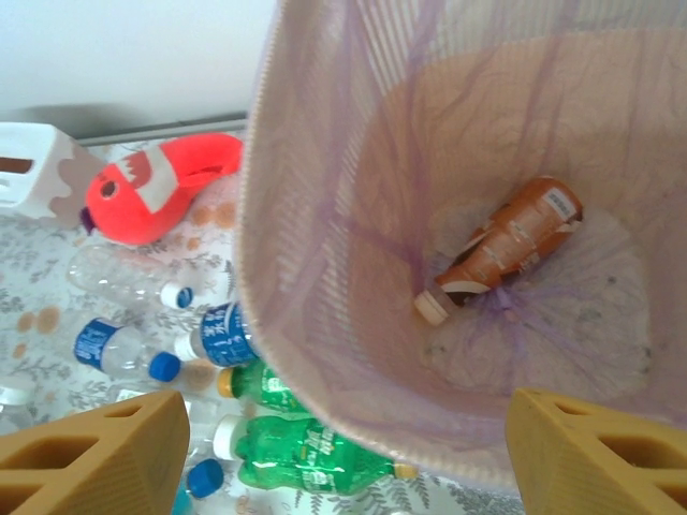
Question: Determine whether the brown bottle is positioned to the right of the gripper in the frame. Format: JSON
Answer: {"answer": true}

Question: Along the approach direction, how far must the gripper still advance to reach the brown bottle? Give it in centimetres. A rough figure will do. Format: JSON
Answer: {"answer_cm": 26}

